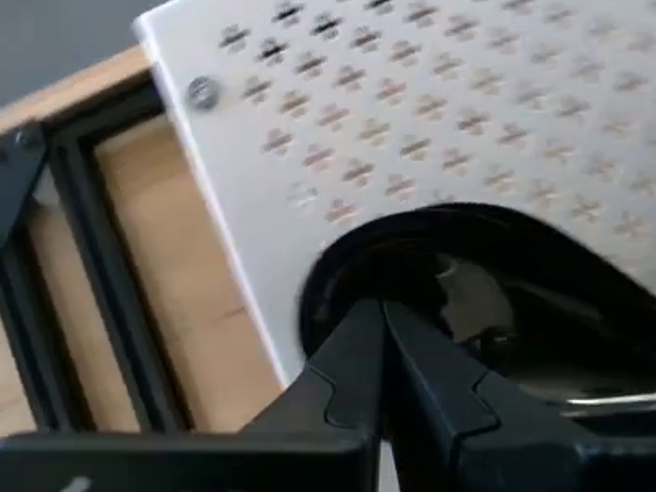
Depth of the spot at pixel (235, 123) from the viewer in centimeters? 14.2 cm.
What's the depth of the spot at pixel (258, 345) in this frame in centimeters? 29.2 cm.
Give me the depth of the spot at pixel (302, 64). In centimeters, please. 14.1 cm.
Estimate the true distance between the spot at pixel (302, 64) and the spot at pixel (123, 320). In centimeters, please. 20.2 cm.
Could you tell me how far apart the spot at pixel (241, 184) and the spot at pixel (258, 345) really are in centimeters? 16.7 cm.
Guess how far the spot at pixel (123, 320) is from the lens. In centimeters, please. 29.0 cm.
